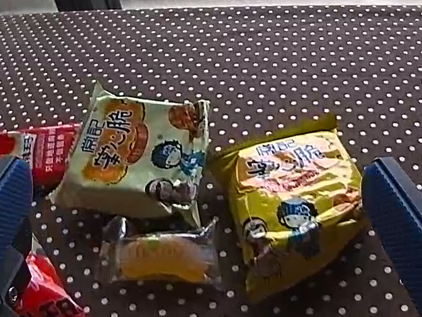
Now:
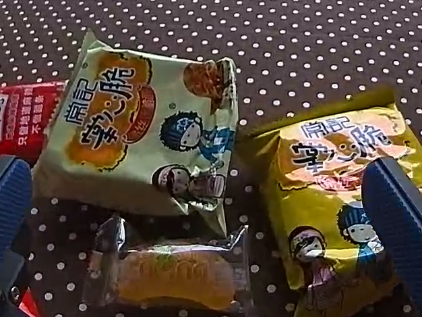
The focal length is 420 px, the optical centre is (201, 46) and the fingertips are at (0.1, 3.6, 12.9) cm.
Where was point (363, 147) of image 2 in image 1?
[301, 161]
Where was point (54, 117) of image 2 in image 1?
[73, 148]
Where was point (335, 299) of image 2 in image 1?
[274, 269]
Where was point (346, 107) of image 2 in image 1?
[293, 132]
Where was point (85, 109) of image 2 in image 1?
[96, 141]
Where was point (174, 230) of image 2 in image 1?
[163, 229]
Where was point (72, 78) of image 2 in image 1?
[85, 120]
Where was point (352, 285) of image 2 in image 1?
[285, 258]
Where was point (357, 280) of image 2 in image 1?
[289, 254]
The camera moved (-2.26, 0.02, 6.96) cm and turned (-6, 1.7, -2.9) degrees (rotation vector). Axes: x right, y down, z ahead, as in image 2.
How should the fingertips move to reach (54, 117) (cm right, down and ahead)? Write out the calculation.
Same point in image 1: (73, 148)
Lens distortion: too large to triangulate
Depth ≈ 18.8 cm
Right of the camera ≈ -6.9 cm
Down from the camera ≈ 3.4 cm
Offset = (right, down, depth) - fingertips = (-6.9, 3.4, 18.8) - (0.1, 3.6, 12.9) = (-7.0, -0.2, 5.9) cm
Between the fingers? no
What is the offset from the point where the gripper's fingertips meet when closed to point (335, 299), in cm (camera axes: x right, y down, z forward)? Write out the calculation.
Same point in image 1: (274, 269)
Lens distortion: too large to triangulate
Depth ≈ 12.2 cm
Right of the camera ≈ 4.7 cm
Down from the camera ≈ 8.8 cm
Offset = (right, down, depth) - fingertips = (4.7, 8.8, 12.2) - (0.1, 3.6, 12.9) = (4.6, 5.2, -0.7) cm
Between the fingers? no
